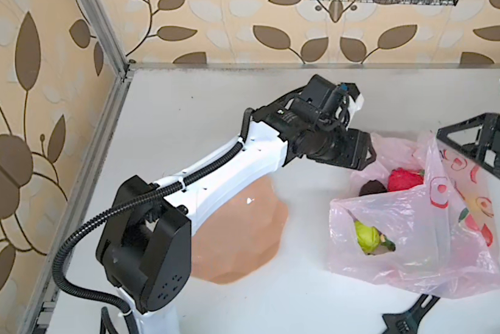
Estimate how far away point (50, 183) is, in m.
0.961
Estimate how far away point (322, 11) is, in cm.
112.5
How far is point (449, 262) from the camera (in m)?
0.795
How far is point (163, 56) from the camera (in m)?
1.254
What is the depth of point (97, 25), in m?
1.142
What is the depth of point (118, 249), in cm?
49.4
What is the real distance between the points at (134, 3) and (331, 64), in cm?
53.7
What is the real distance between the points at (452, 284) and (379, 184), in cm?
23.6
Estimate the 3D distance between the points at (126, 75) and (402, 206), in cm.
86.3
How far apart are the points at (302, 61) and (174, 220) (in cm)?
84.0
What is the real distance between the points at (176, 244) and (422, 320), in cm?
55.6
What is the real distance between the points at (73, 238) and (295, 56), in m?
0.883
